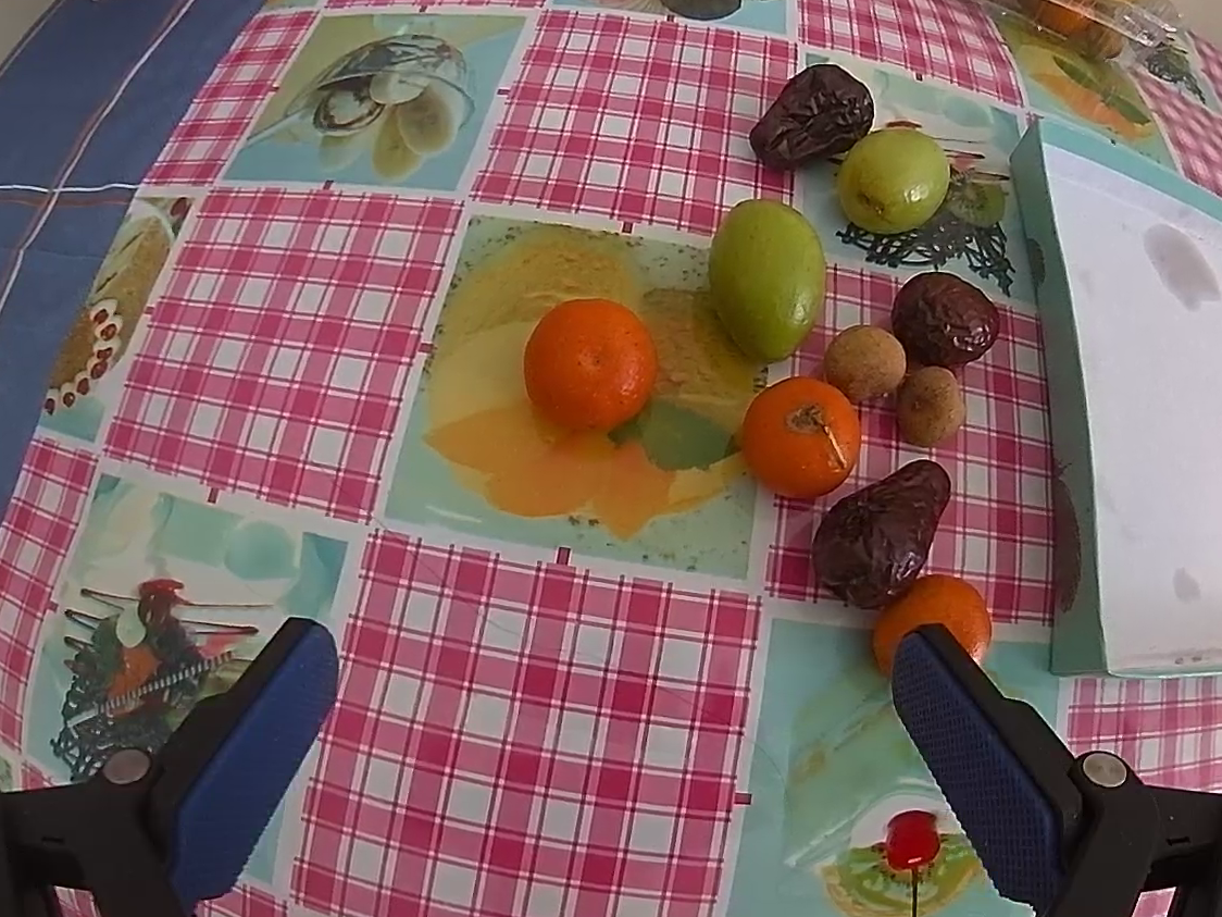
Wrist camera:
In the camera view, does sliding the dark wrinkled fruit seen at (872, 543) away from the orange seen at (588, 351) mean moving it left or right?
right

If the arm on the image's left takes whichever of the two is further left, which does it take, the dark wrinkled fruit seen at (872, 543) or the orange seen at (588, 351)?
the orange

With y growing downward, would a filter keeping objects whose y is smaller than the y of the orange seen at (588, 351) keep the dark wrinkled fruit seen at (872, 543)?
no

To make the centring error on the tray seen at (1181, 391) worse, should the camera be rotated left or right?
left

